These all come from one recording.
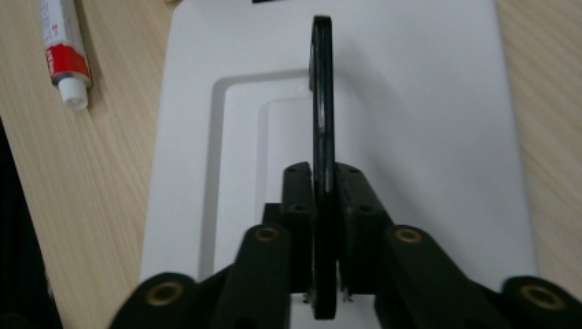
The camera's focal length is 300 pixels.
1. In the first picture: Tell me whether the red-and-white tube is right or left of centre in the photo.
left
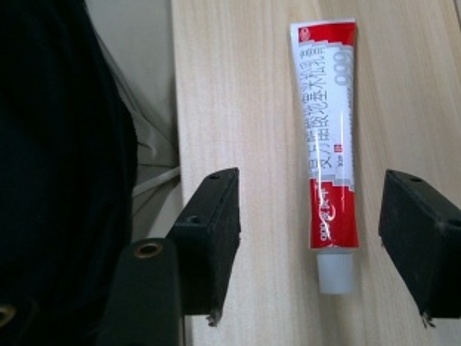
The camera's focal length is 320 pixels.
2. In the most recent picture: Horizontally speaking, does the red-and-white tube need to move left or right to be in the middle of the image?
left
